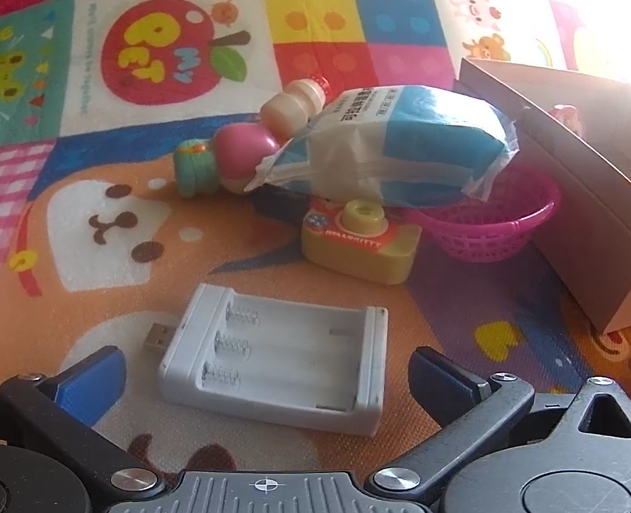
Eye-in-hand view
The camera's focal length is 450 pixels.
[INFO] the surface at x=304, y=418 distance from lens: 14.3 cm
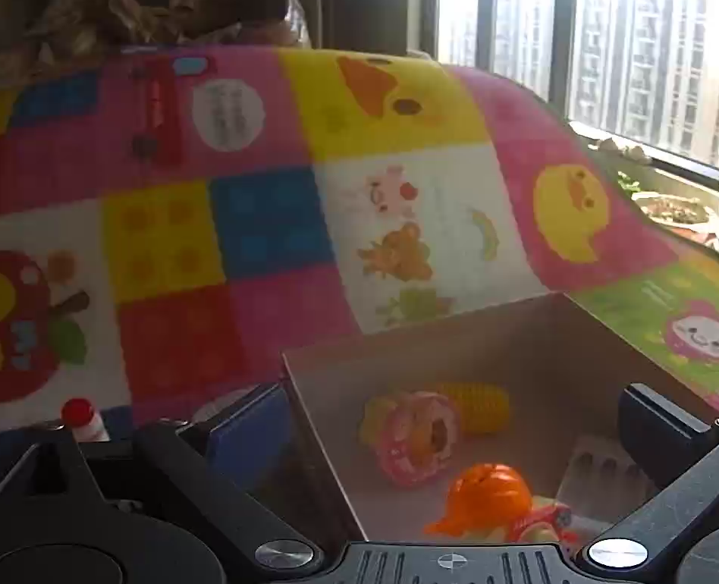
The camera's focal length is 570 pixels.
[INFO] the surface at x=651, y=260 distance from lens: 59.8 cm
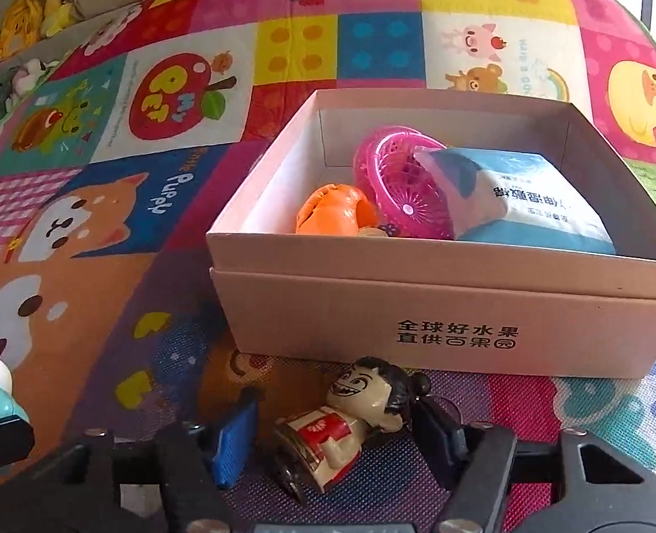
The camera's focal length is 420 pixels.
[INFO] the surface at x=22, y=123 distance from lens: 52.1 cm
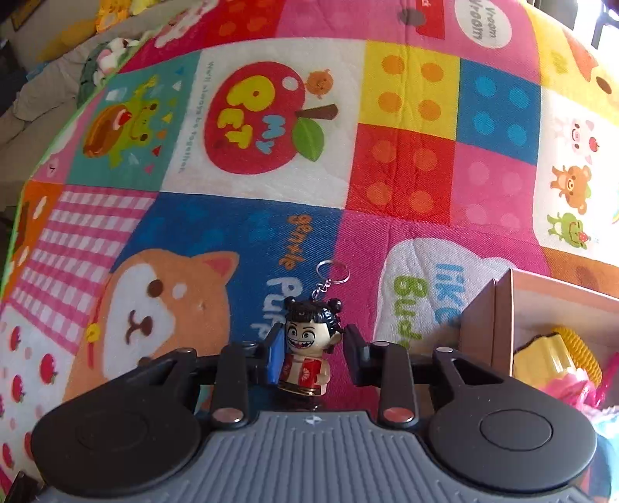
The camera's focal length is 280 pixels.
[INFO] the surface at x=131, y=159 distance from lens: 29.5 cm
